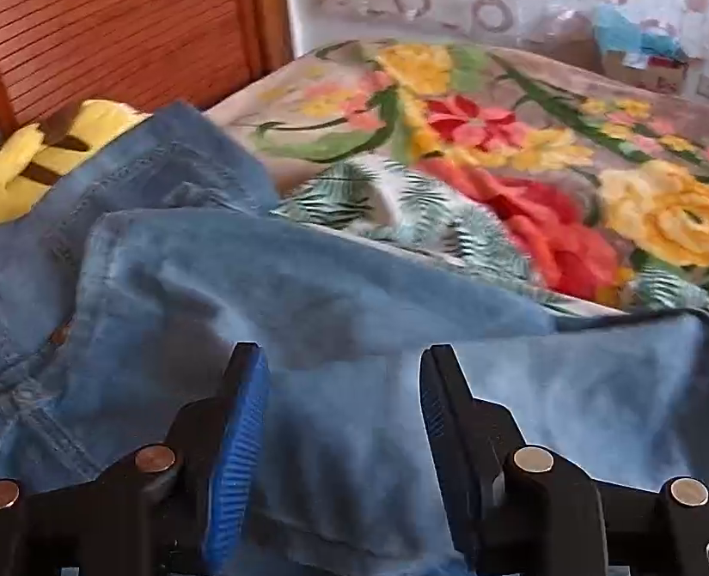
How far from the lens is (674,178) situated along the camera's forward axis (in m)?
0.87

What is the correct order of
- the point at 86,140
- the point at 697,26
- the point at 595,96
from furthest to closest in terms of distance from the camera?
the point at 697,26, the point at 595,96, the point at 86,140

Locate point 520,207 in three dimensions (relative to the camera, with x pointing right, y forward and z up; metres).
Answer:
(0.260, 0.829, 0.123)

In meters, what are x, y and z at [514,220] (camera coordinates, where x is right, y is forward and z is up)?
(0.244, 0.809, 0.100)

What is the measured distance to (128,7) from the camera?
0.88 meters

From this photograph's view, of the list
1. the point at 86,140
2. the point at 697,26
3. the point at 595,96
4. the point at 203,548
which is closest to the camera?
the point at 203,548

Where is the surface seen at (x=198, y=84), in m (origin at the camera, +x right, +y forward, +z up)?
(-0.348, 1.134, 0.450)

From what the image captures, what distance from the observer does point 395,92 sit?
105.7 cm

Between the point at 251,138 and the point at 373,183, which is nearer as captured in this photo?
the point at 373,183

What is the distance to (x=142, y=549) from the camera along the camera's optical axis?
0.209 ft

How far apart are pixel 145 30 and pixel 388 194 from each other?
0.63 meters

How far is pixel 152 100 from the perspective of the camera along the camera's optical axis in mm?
1028

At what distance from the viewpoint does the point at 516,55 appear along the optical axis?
1216 mm

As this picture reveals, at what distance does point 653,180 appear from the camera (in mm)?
871

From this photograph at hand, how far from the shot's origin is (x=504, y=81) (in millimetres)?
1130

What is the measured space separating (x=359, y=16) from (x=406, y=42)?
3.049 ft

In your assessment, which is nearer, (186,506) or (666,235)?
(186,506)

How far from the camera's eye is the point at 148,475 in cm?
7.7

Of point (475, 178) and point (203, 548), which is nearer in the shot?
point (203, 548)

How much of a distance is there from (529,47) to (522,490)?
6.541 feet

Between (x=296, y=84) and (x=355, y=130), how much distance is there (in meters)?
0.24

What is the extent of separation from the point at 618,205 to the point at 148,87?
91.4 cm
